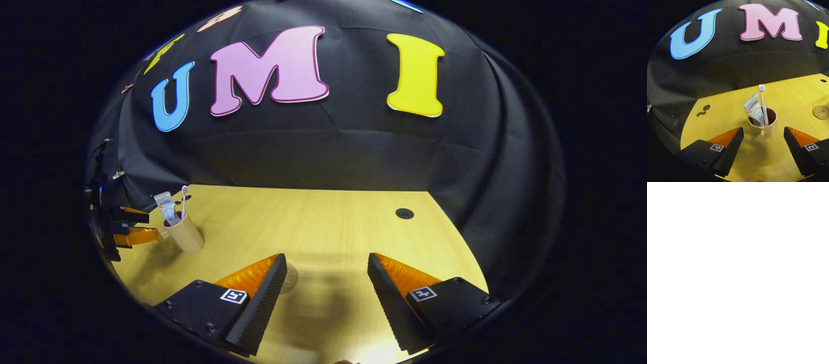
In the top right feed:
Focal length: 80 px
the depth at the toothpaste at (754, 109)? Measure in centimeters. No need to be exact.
17 cm
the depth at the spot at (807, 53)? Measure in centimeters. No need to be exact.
32 cm
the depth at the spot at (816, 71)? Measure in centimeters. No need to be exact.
41 cm
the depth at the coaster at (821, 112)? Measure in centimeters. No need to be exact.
18 cm
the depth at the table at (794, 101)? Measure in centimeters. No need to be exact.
30 cm
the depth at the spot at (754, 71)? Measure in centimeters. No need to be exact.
44 cm
